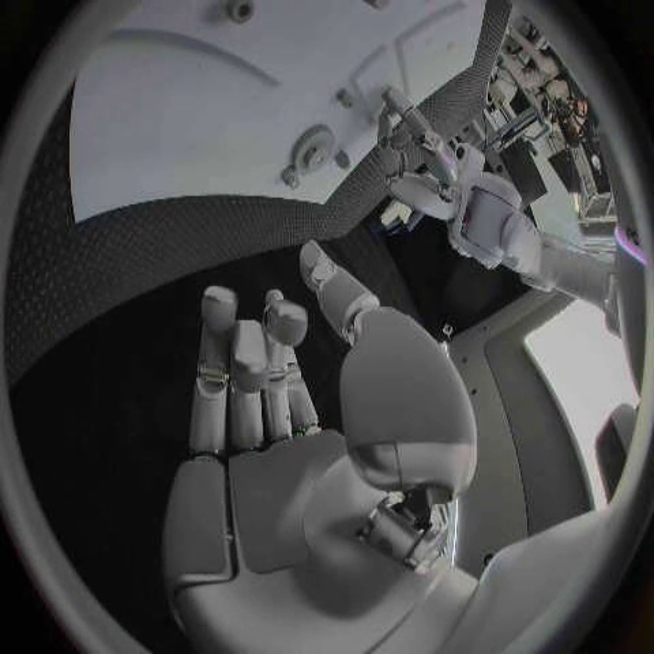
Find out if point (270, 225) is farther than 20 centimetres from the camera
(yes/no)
yes
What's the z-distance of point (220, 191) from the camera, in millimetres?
Roughly 157 millimetres from the viewpoint.
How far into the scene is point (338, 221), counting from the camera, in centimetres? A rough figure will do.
About 53 centimetres.
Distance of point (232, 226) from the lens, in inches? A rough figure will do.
About 9 inches from the camera.
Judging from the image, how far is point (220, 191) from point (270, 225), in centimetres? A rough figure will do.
roughly 15 centimetres
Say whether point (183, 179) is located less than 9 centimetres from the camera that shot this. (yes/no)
no
